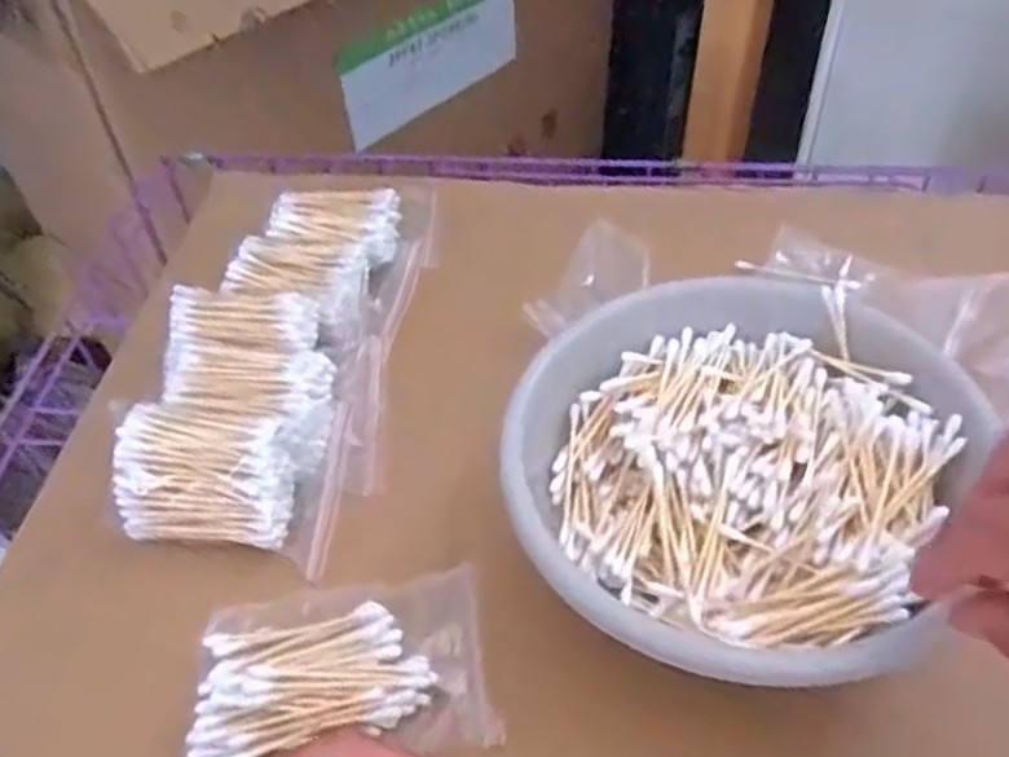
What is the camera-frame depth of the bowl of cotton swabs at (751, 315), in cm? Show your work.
Opposite edges: (500, 431), (999, 431)
Physical size across the view ≈ 21.0 cm
Apparent size = 999 - 500 = 499 px
Focal length ≈ 860 px
Distance from the camera = focal length × physical size / apparent size = 860 × 21.0 / 499 = 36.2 cm
